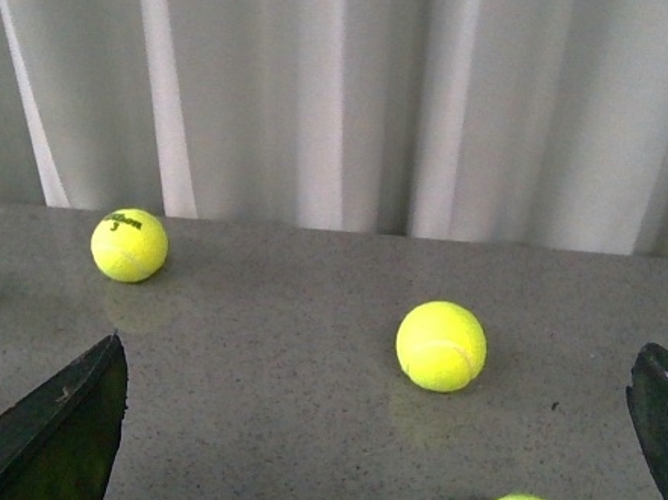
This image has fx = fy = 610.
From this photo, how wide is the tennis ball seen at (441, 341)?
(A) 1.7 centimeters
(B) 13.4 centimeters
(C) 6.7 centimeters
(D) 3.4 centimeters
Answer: (C)
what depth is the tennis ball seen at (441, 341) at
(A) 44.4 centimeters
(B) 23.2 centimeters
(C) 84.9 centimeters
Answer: (A)
